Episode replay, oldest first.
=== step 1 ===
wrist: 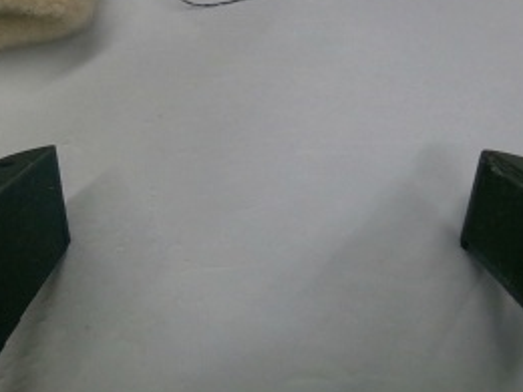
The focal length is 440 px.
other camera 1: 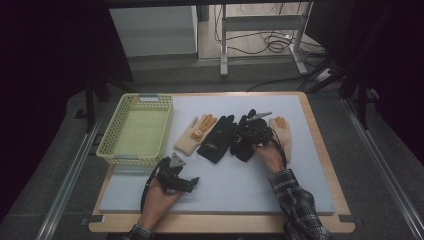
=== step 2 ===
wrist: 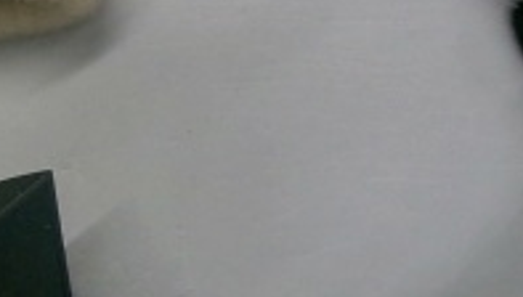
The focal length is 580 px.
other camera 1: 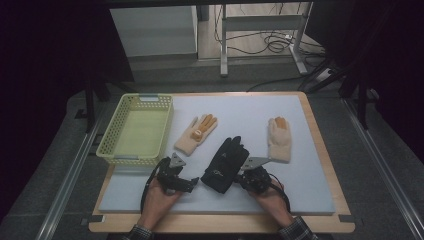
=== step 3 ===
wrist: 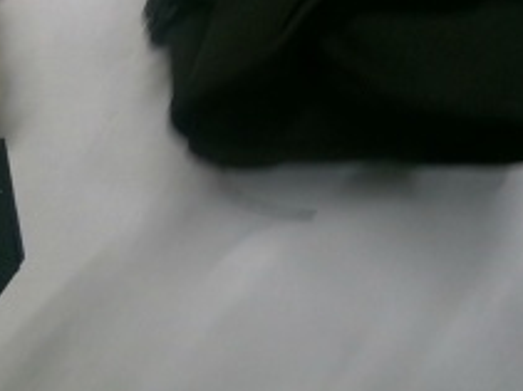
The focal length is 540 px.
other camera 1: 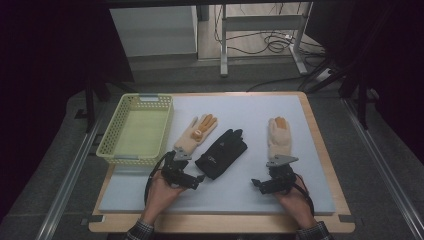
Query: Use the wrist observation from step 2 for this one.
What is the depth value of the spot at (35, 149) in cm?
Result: 11.3
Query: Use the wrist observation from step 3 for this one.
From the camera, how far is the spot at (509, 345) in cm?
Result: 12.7
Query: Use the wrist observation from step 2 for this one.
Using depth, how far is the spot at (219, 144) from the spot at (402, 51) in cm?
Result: 4.4
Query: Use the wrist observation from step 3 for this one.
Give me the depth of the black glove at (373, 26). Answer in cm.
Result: 11.1
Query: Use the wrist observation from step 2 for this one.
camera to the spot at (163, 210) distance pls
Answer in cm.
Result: 10.6
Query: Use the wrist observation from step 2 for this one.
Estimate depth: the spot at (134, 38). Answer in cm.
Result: 12.6
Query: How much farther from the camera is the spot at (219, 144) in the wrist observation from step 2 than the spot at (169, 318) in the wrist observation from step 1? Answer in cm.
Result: 2.1
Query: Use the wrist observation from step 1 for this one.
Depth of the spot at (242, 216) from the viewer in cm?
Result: 10.2
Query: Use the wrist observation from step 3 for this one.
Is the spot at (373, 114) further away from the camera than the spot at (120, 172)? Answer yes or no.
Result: No.
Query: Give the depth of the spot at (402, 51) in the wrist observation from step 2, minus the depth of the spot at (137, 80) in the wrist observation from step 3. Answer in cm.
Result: -2.2
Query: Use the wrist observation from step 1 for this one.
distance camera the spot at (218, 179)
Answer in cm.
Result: 10.5
